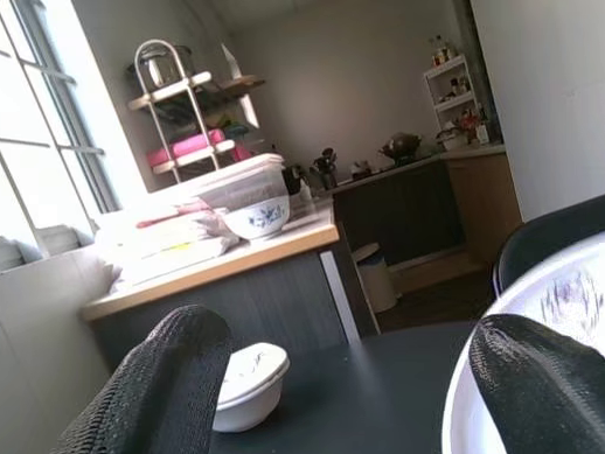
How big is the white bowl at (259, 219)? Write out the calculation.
Actual span: about 10.5 cm
Edge pixels: (228, 228), (288, 212)
Span in the image = sqrt((288 - 228)^2 + (228 - 212)^2) = 62 px
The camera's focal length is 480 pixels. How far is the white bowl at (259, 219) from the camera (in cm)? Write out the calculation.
Depth = focal length * actual span / span in the image = 480 * 10.5 / 62 = 81.3 cm
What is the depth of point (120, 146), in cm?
108.8
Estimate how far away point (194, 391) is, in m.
0.08
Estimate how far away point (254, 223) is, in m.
0.80
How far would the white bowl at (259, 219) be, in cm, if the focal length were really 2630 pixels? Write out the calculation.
Depth = focal length * actual span / span in the image = 2630 * 10.5 / 62 = 445.4 cm
